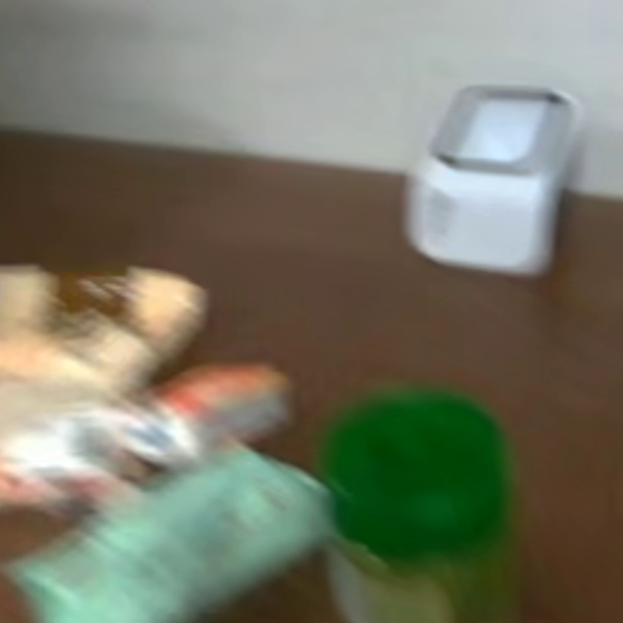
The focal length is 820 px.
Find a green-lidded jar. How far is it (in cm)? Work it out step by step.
Location: (413, 453)
Edge pixels: (338, 536), (508, 529)
Apparent size = sqrt((508 - 338)^2 + (536 - 529)^2) = 170 px
Actual size ≈ 5.8 cm
Depth = focal length * actual size / apparent size = 820 * 5.8 / 170 = 28.0 cm
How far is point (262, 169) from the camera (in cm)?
77.3
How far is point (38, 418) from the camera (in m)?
0.44
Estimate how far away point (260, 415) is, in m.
0.42
